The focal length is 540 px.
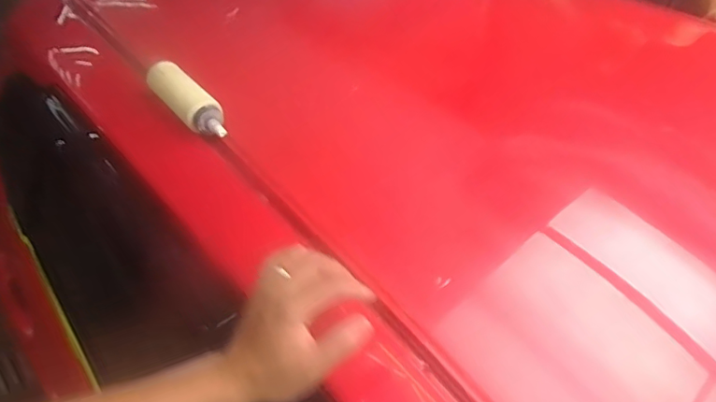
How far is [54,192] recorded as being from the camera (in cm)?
158.1

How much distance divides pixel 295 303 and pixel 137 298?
5.183ft

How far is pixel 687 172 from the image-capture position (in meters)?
0.728

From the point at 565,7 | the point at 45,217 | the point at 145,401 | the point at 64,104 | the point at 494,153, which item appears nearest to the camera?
the point at 145,401

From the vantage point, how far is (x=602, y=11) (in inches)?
57.60

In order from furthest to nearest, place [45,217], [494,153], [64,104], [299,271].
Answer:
[45,217], [64,104], [494,153], [299,271]

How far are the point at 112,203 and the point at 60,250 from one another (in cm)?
33.0

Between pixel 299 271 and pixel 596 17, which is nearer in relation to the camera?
pixel 299 271

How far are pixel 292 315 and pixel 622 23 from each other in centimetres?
138.3

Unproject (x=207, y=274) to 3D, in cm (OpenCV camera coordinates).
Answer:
(-51.1, 25.0, 184.8)

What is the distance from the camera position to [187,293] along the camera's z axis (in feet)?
6.133

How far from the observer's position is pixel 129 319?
6.114ft

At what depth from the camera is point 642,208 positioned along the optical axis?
2.268 feet

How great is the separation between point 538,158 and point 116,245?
1.402 m

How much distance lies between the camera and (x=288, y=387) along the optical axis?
1.504ft

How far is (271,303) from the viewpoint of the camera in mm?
467

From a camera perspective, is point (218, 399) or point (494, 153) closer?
point (218, 399)

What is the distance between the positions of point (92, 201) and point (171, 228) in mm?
245

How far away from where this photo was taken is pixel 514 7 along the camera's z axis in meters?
1.351

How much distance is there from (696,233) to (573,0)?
0.998 m

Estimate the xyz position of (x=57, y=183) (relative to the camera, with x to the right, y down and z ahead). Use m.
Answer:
(-0.861, -0.050, 1.555)

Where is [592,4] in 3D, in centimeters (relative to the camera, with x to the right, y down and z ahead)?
(63.3, -53.2, 146.6)

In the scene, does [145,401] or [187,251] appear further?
[187,251]
